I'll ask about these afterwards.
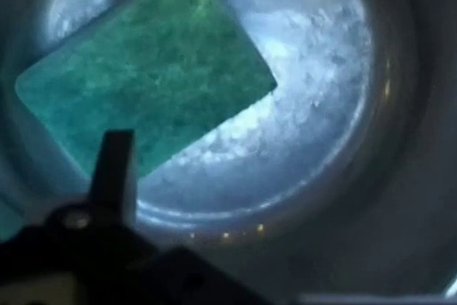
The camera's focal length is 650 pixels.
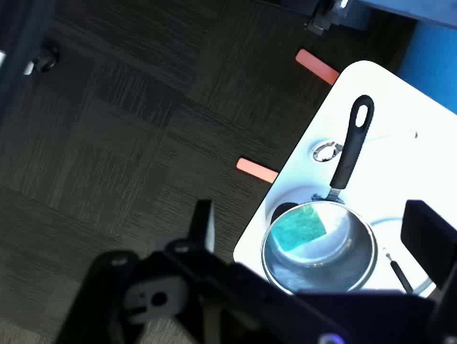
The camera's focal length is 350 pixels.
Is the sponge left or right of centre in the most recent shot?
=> right
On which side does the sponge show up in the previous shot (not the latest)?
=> left
